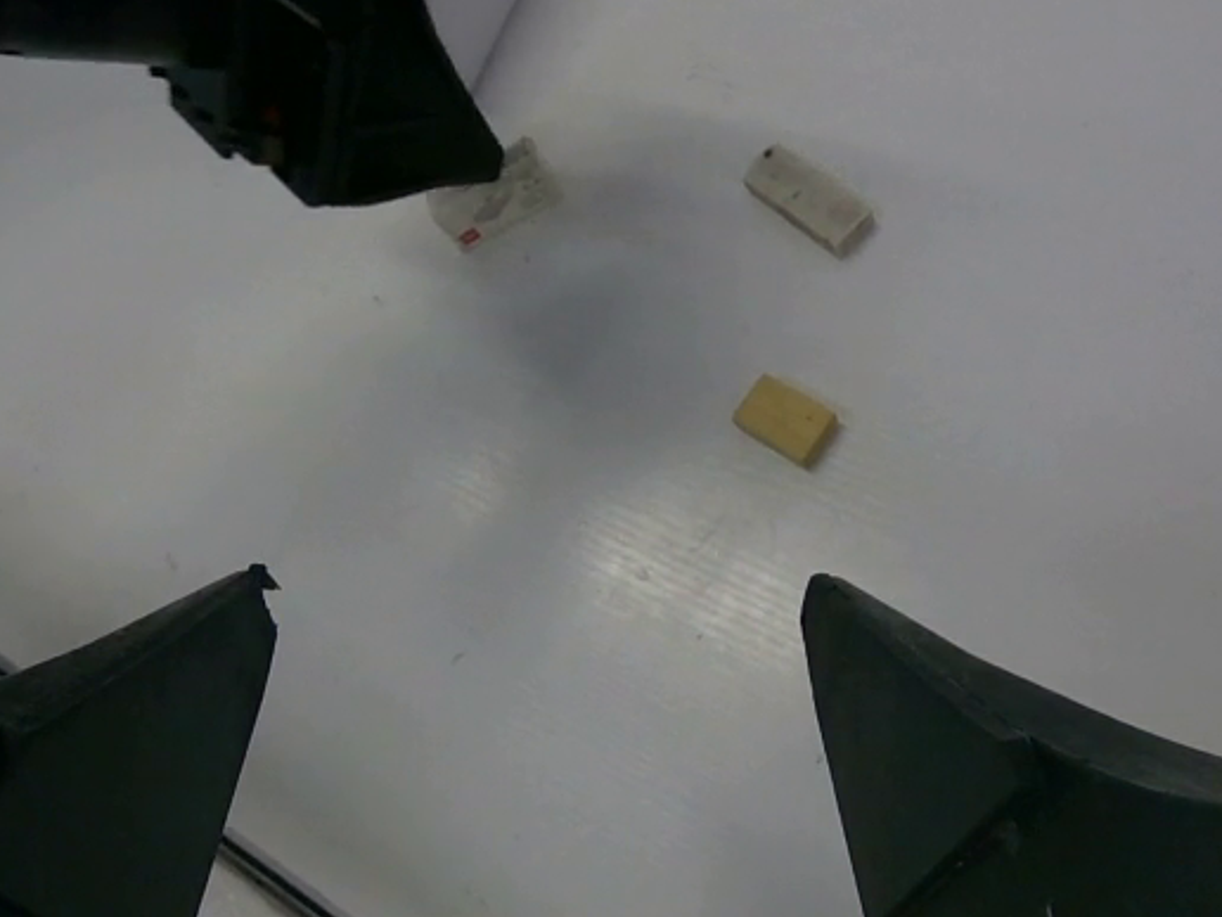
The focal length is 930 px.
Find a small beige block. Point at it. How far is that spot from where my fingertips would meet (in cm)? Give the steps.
Where the fingertips would meet: at (533, 599), depth: about 14.9 cm
Small beige block: at (782, 178), depth: about 37.3 cm
Forward = object depth - fingertip depth = 37.3 - 14.9 = 22.4 cm
Right of the fingertips: about 9.1 cm
Down from the fingertips: about -14.0 cm
Straight-line distance = sqrt(forward^2 + right^2 + down^2) = sqrt(22.4^2 + 9.1^2 + (-14.0)^2) = 27.9 cm
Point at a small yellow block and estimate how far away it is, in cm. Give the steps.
Location: (777, 415)
Edges: (747, 396), (824, 443)
Span in the image = sqrt((824 - 747)^2 + (443 - 396)^2) = 90 px
Physical span: about 3.4 cm
Distance = focal length * physical span / span in the image = 930 * 3.4 / 90 = 35.1 cm
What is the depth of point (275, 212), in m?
0.486
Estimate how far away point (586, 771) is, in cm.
34.4
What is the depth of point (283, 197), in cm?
48.7
